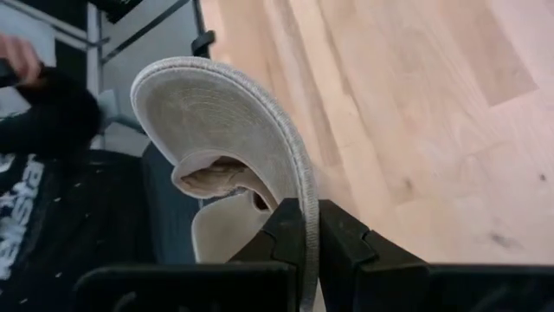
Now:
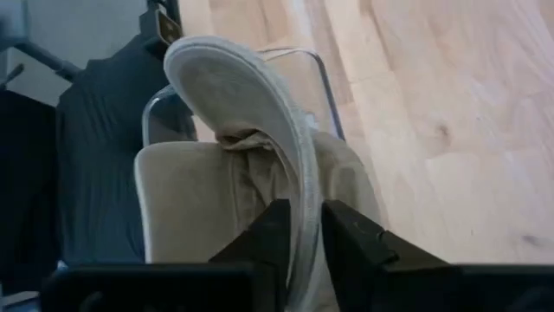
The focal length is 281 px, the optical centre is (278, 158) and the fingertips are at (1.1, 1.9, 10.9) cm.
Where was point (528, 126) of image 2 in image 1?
[472, 178]
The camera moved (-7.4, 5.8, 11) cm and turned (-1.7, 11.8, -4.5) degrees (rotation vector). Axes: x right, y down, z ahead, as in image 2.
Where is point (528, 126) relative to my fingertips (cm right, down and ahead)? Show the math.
Match in image 1: (472, 178)
Lens distortion: small
Without the rotation = (472, 178) rotated by (1.7, -11.8, 4.5) degrees = (394, 179)
Parallax in x = 394 - 528 = -134 px
Pixels from centre = 394 - 278 = 116 px
Depth = (focal length × move right - pixels from centre × move ahead) / parallax = (281 × (-7.4) - 116 × 11) / (-134) = (-2079.4 - 1276) / (-134) = -3355.4 / (-134) = 25.0 cm
Right of the camera ≈ 22.4 cm
Down from the camera ≈ -2.9 cm
Offset = (right, down, depth) - fingertips = (22.4, -2.9, 25.0) - (1.1, 1.9, 10.9) = (21.3, -4.8, 14.1) cm
If I closed now, would that point be between the fingertips? no
